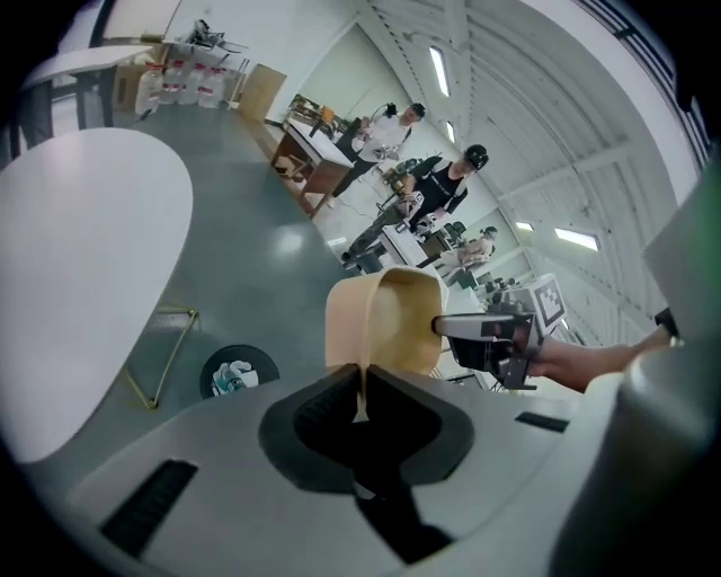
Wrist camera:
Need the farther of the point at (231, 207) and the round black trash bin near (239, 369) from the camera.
the point at (231, 207)
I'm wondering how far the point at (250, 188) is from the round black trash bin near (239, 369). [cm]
about 119.6 cm
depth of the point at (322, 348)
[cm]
about 86.8 cm
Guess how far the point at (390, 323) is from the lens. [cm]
about 18.4 cm
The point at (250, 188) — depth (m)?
about 1.028 m
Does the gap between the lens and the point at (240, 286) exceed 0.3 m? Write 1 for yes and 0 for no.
1
